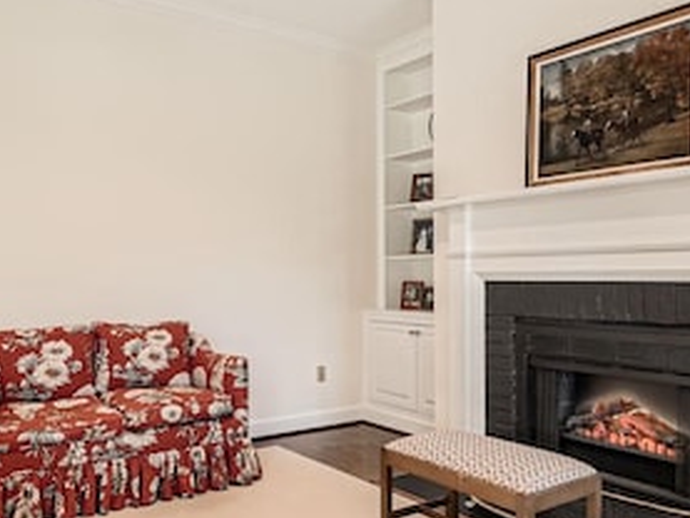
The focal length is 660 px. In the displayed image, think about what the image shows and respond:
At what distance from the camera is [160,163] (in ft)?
13.2

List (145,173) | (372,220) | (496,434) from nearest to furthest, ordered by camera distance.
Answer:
(496,434) → (145,173) → (372,220)

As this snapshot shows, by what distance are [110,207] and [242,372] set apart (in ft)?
4.17

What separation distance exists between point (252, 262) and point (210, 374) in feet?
3.43

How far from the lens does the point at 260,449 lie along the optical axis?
411 centimetres

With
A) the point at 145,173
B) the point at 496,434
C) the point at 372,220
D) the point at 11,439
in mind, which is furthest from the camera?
the point at 372,220

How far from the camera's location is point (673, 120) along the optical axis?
2695 mm

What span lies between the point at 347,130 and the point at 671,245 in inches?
107

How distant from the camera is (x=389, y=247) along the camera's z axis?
493 cm

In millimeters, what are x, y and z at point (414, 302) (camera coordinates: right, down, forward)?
(485, 315, 4773)

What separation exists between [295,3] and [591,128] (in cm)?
208

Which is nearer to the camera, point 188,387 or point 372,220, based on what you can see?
point 188,387

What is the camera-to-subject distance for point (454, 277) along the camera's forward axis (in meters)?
3.51

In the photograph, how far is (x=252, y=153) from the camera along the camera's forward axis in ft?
14.5

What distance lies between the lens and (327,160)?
477 cm

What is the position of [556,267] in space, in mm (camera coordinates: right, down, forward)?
(955, 42, 3070)

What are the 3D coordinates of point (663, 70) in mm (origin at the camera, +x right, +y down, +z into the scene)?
(1267, -751, 2730)

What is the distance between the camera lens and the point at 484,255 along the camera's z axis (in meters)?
3.40

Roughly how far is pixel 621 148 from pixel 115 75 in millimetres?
2771

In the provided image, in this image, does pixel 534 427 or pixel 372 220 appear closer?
pixel 534 427

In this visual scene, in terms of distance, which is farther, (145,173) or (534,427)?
(145,173)

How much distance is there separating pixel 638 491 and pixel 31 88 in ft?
11.6

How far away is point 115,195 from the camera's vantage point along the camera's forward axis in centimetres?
385
